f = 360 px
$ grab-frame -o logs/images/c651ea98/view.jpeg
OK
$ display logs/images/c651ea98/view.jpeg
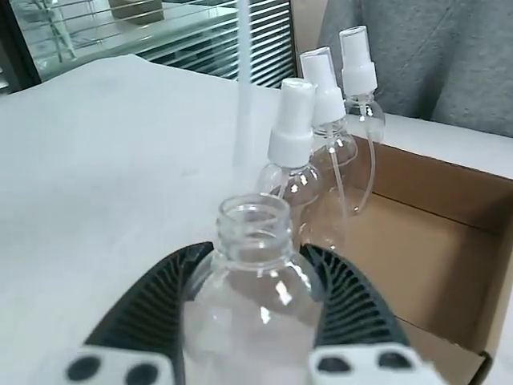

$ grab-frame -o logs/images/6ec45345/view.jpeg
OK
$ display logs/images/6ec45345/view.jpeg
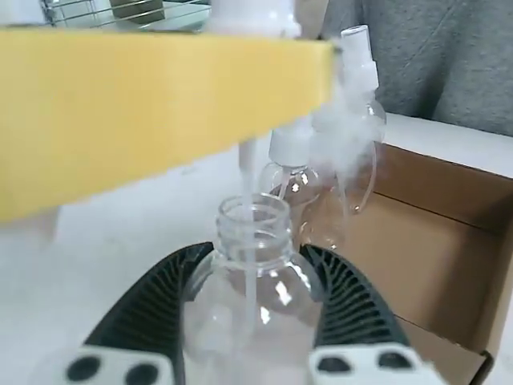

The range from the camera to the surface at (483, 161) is 36.3cm.
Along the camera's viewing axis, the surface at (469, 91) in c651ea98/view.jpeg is 42.6cm out.
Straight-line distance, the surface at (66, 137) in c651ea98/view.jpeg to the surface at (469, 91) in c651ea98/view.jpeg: 47.7cm.
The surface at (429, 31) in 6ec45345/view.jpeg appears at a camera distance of 43.2cm.
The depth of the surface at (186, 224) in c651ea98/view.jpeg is 30.1cm.
